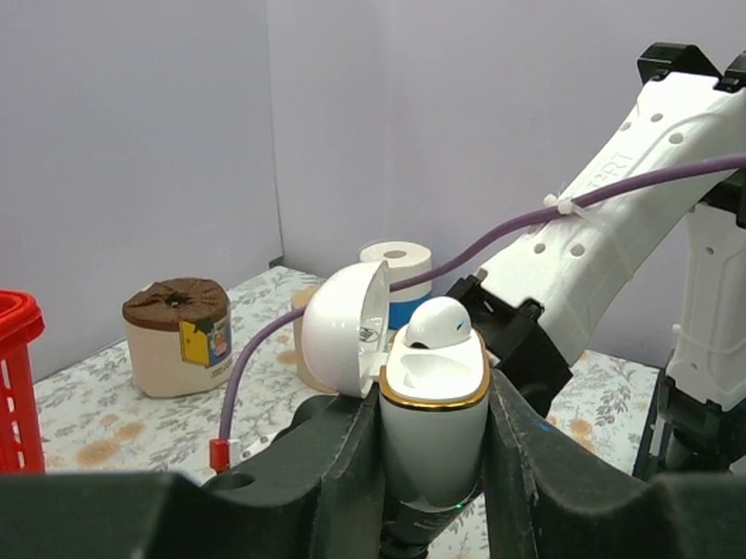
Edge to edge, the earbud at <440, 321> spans 1.5 cm.
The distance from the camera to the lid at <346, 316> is 10.4 cm.
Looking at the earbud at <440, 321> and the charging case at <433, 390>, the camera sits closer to the charging case.
